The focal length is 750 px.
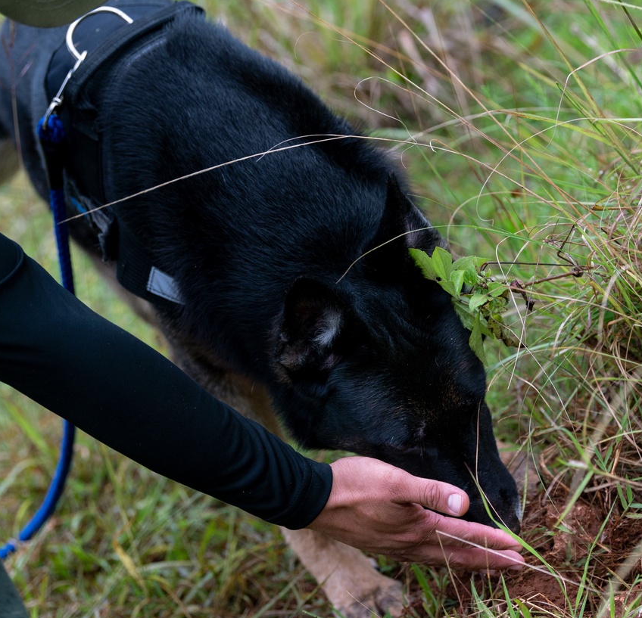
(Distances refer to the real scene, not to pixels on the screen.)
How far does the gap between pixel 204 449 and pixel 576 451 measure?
119 cm

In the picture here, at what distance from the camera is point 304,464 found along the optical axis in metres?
1.86

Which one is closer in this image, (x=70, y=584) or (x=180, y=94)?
(x=180, y=94)

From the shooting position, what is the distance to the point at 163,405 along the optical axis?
171cm

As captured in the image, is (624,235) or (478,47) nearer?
(624,235)

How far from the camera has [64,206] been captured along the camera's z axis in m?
2.84

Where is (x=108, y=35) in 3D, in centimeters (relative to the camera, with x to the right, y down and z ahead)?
(-76, -98, 269)

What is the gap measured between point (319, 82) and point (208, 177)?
2.72m

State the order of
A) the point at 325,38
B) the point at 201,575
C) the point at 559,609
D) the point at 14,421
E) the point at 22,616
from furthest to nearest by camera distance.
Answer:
1. the point at 325,38
2. the point at 14,421
3. the point at 201,575
4. the point at 22,616
5. the point at 559,609

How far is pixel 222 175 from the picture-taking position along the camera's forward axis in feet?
7.70

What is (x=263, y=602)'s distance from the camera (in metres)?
2.87

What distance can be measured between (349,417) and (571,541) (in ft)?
2.35

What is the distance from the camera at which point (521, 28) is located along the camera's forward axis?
197 inches

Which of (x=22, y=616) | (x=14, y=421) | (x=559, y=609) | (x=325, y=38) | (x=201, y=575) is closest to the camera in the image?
(x=559, y=609)

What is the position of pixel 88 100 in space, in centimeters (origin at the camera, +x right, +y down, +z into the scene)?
(-80, -72, 260)

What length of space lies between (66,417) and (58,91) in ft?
4.88

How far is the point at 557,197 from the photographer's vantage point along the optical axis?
273 centimetres

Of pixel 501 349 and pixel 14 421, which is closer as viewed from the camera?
pixel 501 349

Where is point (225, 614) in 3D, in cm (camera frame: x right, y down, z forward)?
(-36, 115, 286)

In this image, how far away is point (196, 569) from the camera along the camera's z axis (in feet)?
10.3

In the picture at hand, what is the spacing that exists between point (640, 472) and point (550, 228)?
32.3 inches

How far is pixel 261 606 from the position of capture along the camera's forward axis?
9.37 feet

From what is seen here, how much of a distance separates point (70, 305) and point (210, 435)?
0.44 meters
